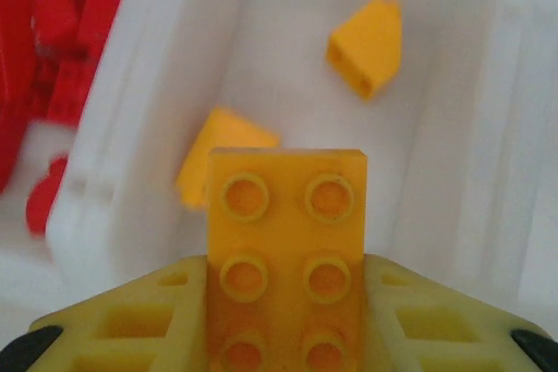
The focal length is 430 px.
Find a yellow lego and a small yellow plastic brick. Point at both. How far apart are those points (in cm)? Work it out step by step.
Yellow lego: pixel (284, 287), depth ≈ 8.3 cm
Small yellow plastic brick: pixel (364, 47), depth ≈ 18.5 cm
Gap across the image ≈ 7.5 cm
Depth gap = 18.5 − 8.3 = 10.2 cm
Straight-line distance = √(gap across the image² + depth gap²) = √(7.5² + 10.2²) = 12.7 cm
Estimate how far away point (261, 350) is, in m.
0.082
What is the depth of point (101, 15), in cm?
19.2
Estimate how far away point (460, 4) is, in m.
0.176
